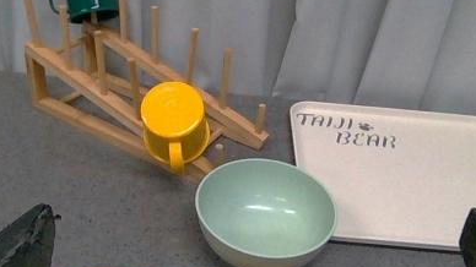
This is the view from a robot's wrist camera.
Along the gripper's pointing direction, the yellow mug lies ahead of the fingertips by 0.380 metres.
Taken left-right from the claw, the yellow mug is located 0.047 metres to the left.
